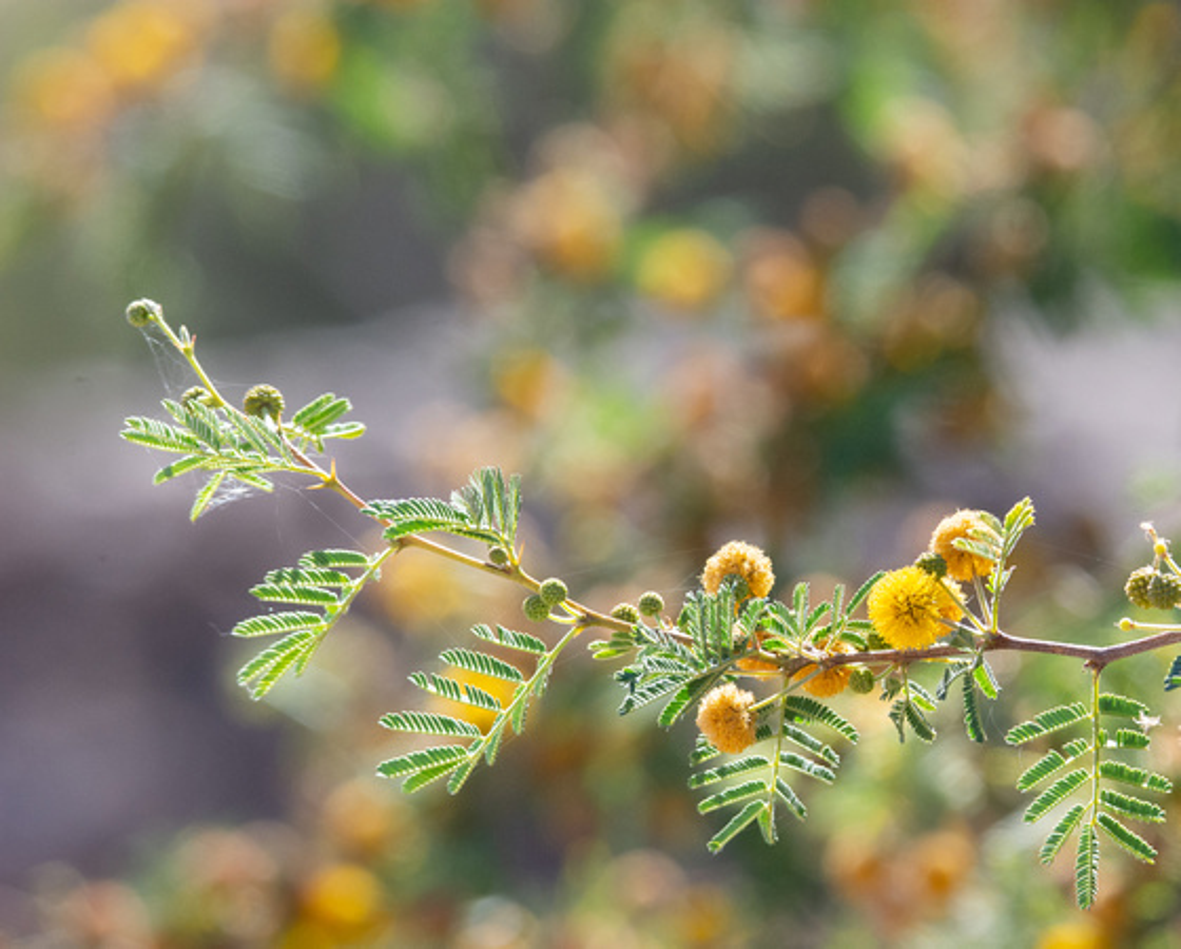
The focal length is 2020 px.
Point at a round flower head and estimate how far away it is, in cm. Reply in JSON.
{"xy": [912, 608], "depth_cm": 23.6}
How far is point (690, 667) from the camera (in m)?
0.239
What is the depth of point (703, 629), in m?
0.238
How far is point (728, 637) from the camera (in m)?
0.237
